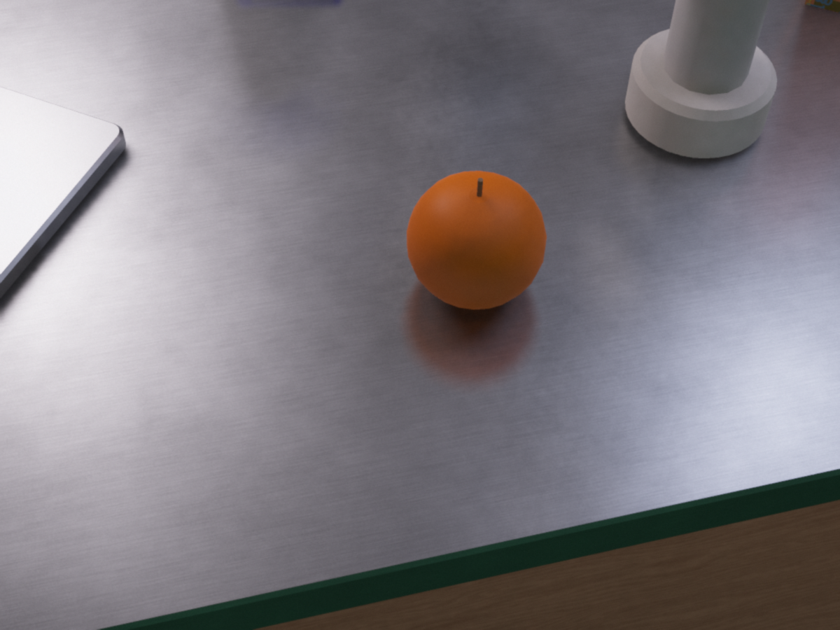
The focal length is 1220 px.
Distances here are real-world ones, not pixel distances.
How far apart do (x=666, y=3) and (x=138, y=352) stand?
15.50 inches

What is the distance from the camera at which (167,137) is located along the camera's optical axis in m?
0.676

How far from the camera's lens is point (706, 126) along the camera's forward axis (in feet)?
2.120

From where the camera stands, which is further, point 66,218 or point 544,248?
point 66,218

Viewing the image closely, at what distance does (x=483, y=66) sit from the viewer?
0.715 m

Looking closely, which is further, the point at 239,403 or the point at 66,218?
the point at 66,218

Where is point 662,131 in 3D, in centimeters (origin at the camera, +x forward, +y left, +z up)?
(66.0, -13.1, 9.9)

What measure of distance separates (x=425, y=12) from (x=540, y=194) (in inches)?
6.50

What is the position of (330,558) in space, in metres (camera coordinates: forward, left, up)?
(0.518, 0.038, -0.104)

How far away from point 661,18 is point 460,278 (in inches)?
10.86

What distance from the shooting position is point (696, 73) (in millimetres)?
642

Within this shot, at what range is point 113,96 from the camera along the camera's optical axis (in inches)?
27.41

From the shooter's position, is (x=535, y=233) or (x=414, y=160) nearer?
(x=535, y=233)

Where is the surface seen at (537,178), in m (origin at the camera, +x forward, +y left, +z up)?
(0.659, -0.063, 0.073)

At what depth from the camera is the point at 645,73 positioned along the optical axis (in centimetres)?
66.0

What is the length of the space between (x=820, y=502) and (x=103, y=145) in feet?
1.337

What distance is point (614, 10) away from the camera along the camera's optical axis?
74.9 centimetres

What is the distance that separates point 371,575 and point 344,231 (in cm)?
19.5

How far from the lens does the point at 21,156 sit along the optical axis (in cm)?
64.9

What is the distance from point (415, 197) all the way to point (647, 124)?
0.134 metres

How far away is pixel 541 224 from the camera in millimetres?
577
